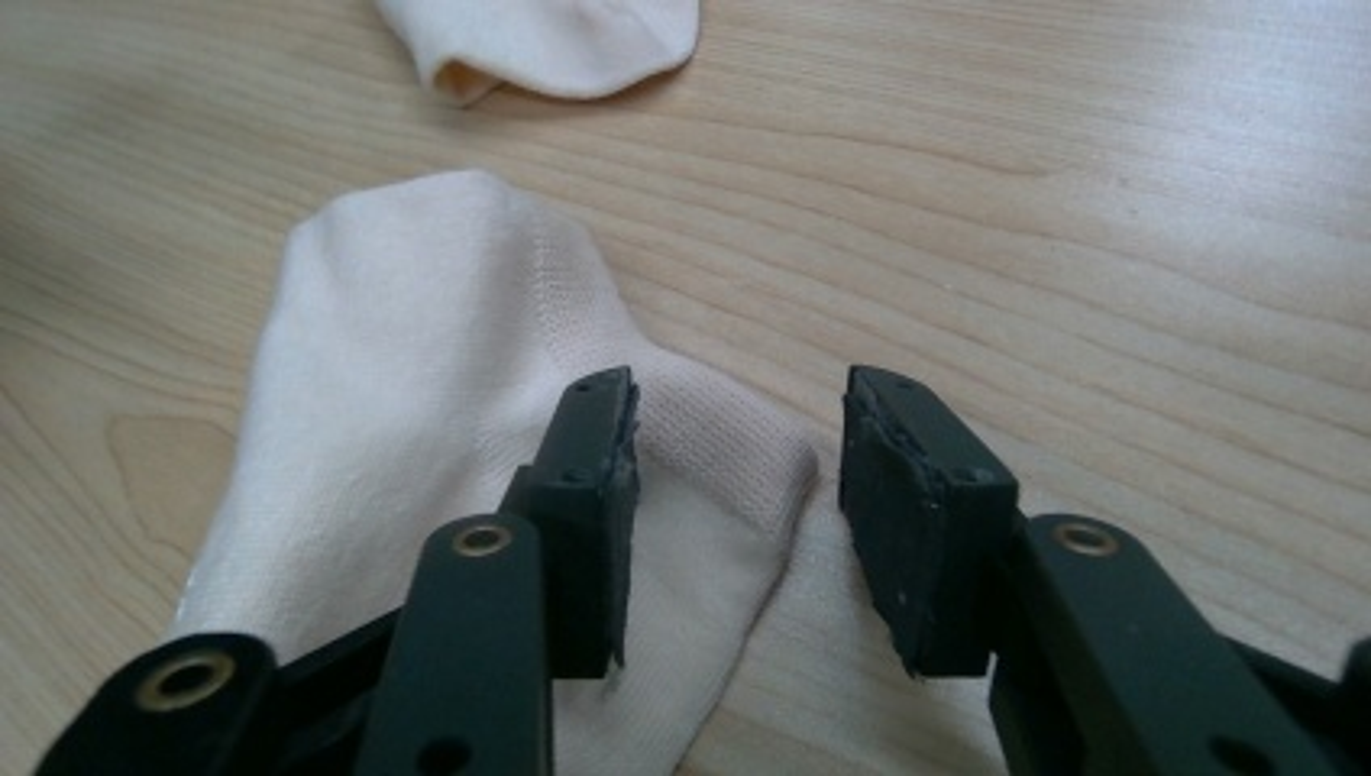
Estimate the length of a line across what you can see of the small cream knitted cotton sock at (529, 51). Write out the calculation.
True span ≈ 6.7 cm
Edge pixels: (412, 51), (690, 51)
Span in pixels = 690 − 412 = 278 px
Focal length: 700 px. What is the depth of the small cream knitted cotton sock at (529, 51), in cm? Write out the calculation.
Depth = focal length × true span / span in pixels = 700 × 6.7 / 278 = 16.9 cm
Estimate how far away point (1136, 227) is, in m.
0.128
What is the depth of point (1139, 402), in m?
0.111
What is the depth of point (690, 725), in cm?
9.8
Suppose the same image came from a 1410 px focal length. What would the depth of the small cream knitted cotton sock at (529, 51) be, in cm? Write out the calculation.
Depth = focal length × true span / span in pixels = 1410 × 6.7 / 278 = 34.0 cm
